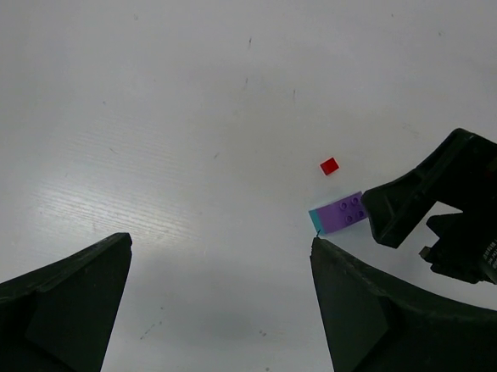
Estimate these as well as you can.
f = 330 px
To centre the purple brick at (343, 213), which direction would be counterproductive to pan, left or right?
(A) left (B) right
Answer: (A)
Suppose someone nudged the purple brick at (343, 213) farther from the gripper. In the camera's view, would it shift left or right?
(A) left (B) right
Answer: (B)
